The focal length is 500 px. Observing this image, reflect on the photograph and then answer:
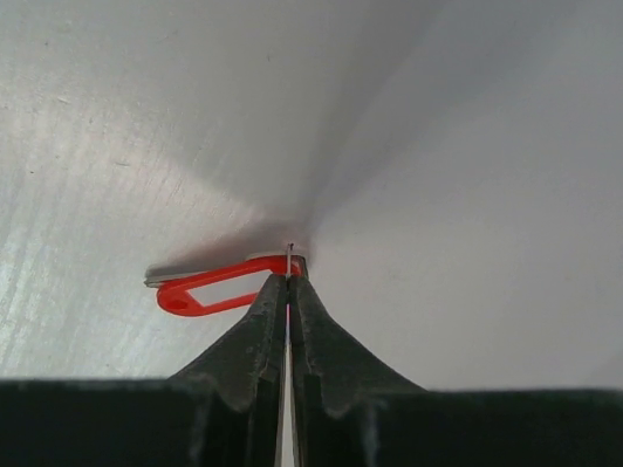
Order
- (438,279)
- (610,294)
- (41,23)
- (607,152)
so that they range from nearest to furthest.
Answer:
(41,23)
(607,152)
(438,279)
(610,294)

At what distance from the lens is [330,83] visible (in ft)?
0.43

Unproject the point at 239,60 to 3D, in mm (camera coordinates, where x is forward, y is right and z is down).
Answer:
(124, -18, -43)

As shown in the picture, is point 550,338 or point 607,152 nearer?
point 607,152

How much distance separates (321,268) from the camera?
172 mm

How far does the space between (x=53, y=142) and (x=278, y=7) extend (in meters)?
0.07

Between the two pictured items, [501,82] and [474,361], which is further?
[474,361]

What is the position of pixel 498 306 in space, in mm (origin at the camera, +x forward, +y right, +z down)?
(201, 73, 28)

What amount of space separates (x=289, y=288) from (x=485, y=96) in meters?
0.08

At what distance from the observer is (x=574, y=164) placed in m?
0.16

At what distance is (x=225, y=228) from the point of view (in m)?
0.15

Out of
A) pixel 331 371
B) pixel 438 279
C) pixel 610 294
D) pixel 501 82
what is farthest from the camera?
pixel 610 294

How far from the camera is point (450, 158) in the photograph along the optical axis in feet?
0.50

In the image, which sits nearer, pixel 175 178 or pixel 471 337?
pixel 175 178

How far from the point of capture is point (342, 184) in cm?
15.3

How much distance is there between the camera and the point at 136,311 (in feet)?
0.56

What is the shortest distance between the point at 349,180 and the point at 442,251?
1.87 inches

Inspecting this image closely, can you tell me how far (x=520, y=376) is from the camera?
23.5 cm

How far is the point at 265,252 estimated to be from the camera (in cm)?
16.4

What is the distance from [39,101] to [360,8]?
0.271 feet

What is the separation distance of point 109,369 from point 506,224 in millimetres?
153

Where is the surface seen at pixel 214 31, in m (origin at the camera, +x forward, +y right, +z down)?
(0.119, -0.023, -0.049)

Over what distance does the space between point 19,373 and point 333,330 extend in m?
0.14
